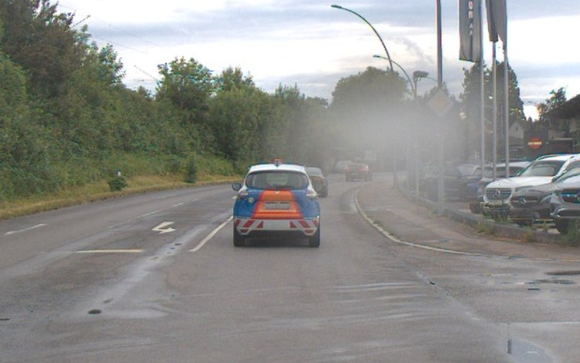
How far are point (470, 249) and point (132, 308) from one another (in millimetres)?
11158

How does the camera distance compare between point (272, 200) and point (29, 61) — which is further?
point (29, 61)

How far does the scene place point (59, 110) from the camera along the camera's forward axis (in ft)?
185

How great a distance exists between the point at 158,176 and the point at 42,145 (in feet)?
79.6

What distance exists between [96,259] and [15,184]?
23.9 meters

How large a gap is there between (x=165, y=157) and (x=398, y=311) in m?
65.3

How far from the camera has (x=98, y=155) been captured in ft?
203

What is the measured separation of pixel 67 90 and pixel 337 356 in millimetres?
49264

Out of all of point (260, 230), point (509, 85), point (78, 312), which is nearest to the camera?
point (78, 312)

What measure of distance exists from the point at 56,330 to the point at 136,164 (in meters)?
56.7

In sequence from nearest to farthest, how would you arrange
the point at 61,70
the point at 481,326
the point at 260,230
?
the point at 481,326 < the point at 260,230 < the point at 61,70

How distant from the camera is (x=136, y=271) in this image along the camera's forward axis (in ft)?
59.6

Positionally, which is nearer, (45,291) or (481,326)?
(481,326)

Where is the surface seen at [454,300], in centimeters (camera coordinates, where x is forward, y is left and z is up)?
(1420, -197, -136)

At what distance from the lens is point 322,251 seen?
2261 cm

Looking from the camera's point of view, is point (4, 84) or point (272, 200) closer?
point (272, 200)

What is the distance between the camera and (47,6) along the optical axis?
59.0 m

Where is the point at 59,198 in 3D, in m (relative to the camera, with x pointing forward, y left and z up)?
(48.83, 9.45, -0.65)

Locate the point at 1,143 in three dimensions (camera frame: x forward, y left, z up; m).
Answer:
(43.96, 10.68, 1.32)

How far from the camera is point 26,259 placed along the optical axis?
2077 centimetres

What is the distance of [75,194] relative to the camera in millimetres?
49748

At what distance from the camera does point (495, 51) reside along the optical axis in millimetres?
35307

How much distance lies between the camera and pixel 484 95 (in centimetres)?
3807
